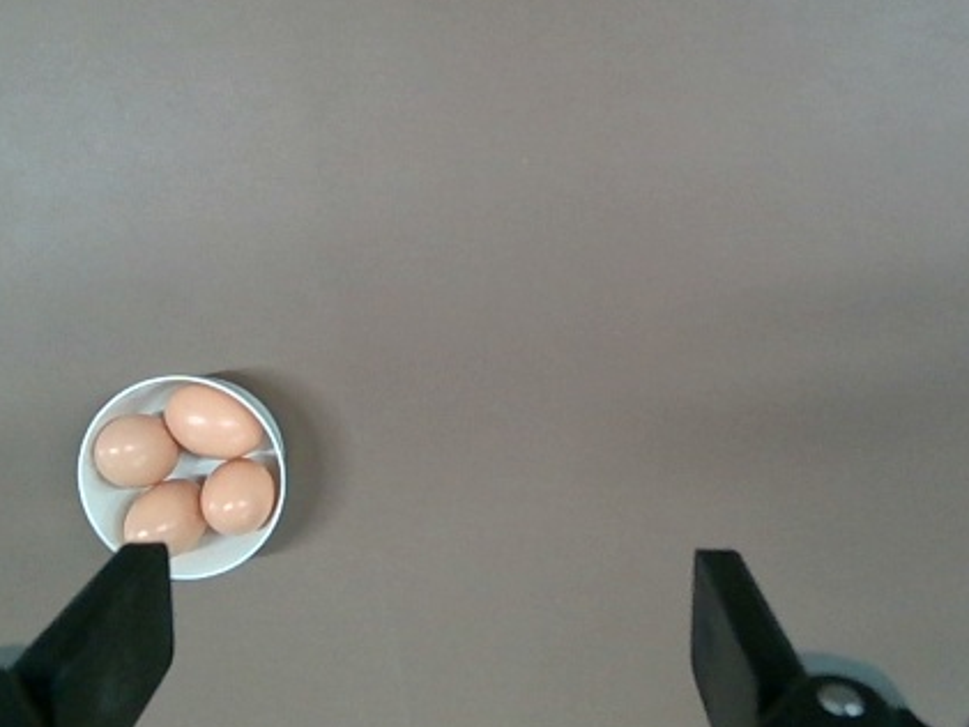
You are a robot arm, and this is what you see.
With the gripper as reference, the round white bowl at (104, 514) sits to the left.
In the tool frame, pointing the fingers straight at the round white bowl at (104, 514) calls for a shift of 8 inches to the left and 5 inches down.
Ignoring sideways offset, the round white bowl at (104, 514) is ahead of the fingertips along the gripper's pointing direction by 13 inches.
